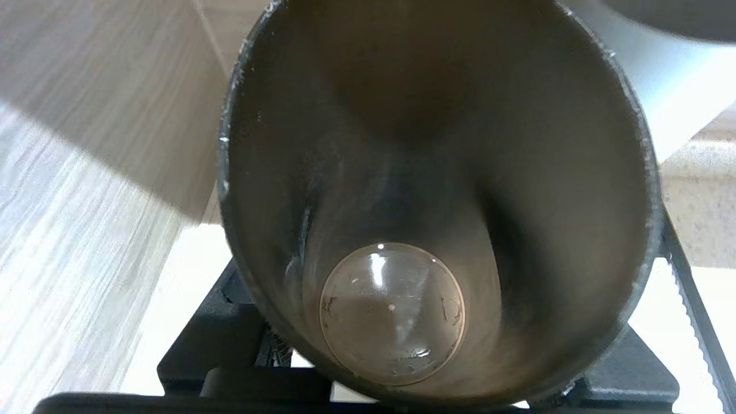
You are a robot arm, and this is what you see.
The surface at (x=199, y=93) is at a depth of 23.0 centimetres.
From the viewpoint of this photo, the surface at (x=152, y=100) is 18.6 centimetres away.
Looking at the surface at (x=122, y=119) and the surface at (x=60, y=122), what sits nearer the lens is the surface at (x=60, y=122).
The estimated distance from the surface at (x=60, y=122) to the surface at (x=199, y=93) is 10.2 centimetres.
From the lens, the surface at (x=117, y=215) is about 16.6 centimetres away.
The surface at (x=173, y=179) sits 20.7 centimetres from the camera.
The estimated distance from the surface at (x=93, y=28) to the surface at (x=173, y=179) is 8.1 centimetres.
